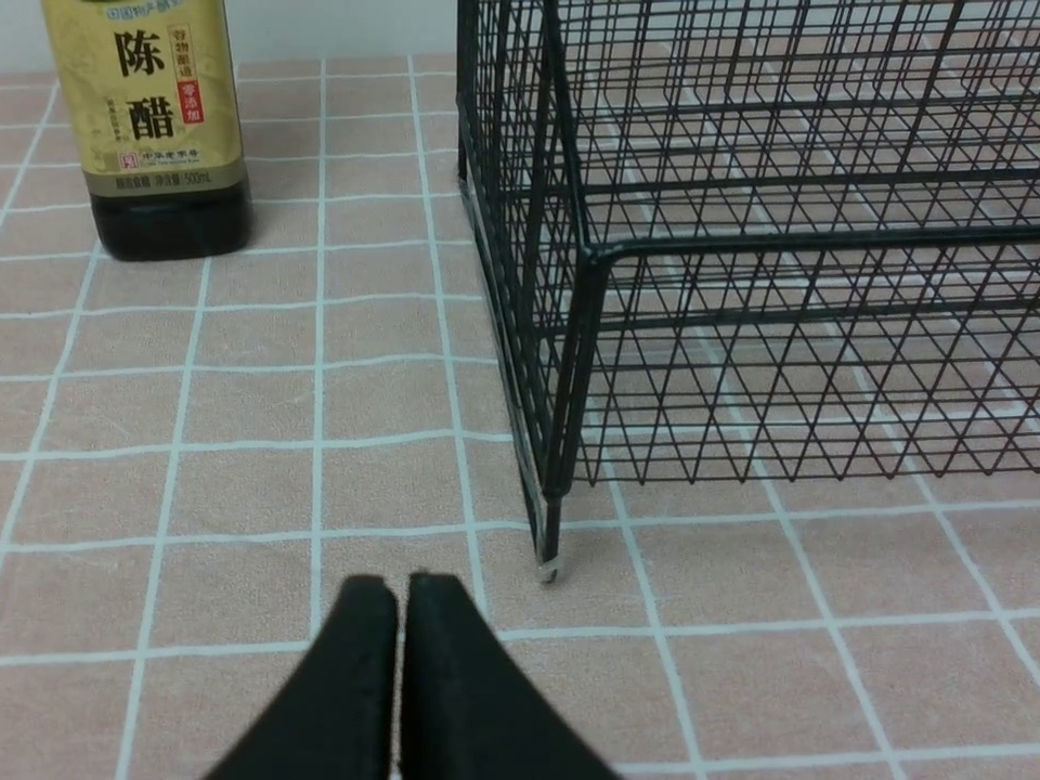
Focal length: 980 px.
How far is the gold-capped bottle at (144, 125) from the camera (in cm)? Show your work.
Real size ≈ 5.8 cm
Endpoints: (75, 135), (237, 113)
Size in the image = √((237 − 75)² + (135 − 113)²) = 163 px
Depth = focal length × real size ÷ size in the image = 980 × 5.8 ÷ 163 = 34.9 cm
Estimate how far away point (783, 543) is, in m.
0.275
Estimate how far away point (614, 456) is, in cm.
30.1
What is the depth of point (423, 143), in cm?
47.1
